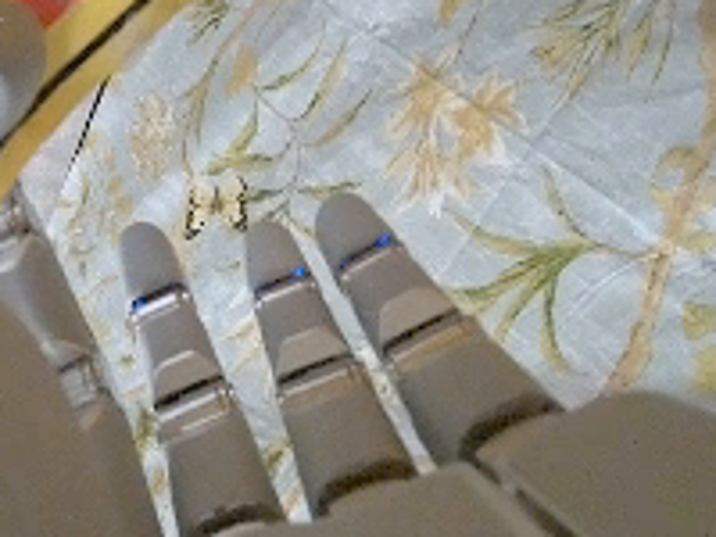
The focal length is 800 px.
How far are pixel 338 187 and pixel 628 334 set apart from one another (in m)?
0.226

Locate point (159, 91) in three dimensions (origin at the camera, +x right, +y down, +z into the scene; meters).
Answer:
(-0.194, -0.158, 0.762)

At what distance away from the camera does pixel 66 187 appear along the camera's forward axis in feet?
2.797

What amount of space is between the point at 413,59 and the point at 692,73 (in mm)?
176

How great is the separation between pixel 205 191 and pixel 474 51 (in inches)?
10.09

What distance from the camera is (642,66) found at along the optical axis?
1.668ft

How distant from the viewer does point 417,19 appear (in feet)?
1.977

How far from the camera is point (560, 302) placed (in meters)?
0.516

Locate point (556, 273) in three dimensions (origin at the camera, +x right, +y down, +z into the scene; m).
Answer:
(0.108, 0.005, 0.521)

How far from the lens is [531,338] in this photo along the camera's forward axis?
523 mm

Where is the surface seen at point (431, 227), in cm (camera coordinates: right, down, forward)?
(4.2, -2.4, 57.2)

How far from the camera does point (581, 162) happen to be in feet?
1.705

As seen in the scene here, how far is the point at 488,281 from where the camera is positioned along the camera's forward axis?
0.545 meters

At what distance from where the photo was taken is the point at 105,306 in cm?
78.8

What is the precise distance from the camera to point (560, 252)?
0.520m
